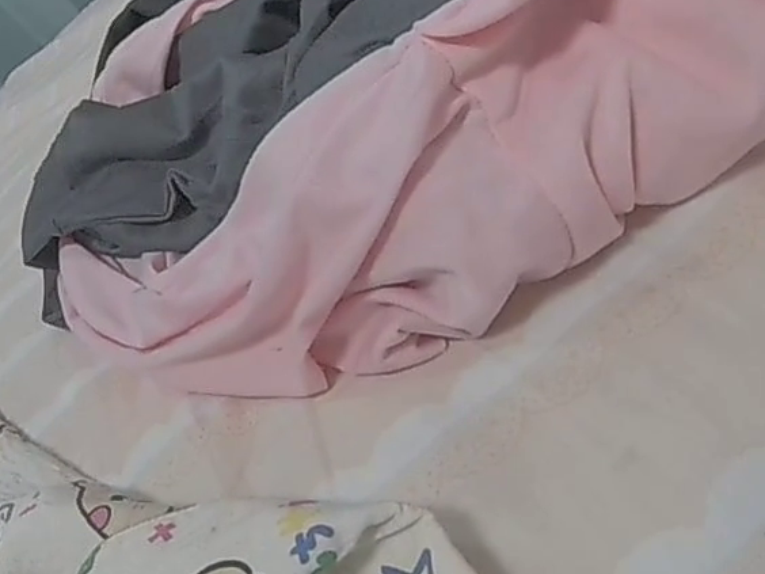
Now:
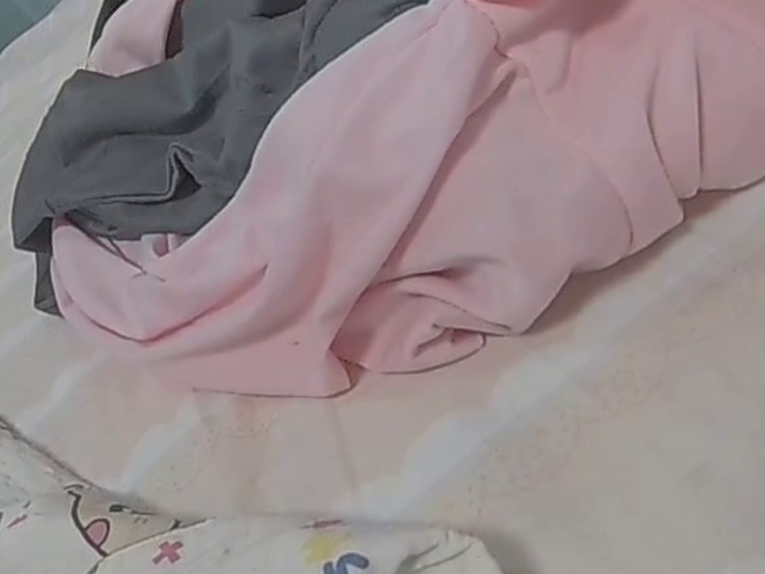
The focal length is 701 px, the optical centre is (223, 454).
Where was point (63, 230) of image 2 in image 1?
[69, 248]
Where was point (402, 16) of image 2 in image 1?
[370, 56]
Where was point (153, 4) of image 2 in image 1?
[153, 39]
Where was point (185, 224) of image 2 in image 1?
[181, 243]
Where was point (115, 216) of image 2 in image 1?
[118, 235]
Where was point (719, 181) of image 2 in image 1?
[654, 197]
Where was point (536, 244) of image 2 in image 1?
[485, 257]
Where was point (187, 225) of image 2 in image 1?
[183, 244]
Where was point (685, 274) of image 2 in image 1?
[624, 281]
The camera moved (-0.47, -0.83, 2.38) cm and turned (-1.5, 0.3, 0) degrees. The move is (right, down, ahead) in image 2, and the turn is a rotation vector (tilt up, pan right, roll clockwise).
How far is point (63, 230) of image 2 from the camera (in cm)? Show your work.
Same point in image 1: (69, 248)
Lens distortion: too large to triangulate
Estimated depth ~ 31.6 cm
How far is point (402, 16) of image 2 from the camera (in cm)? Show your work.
Same point in image 1: (370, 56)
Lens distortion: too large to triangulate
Estimated depth ~ 16.8 cm
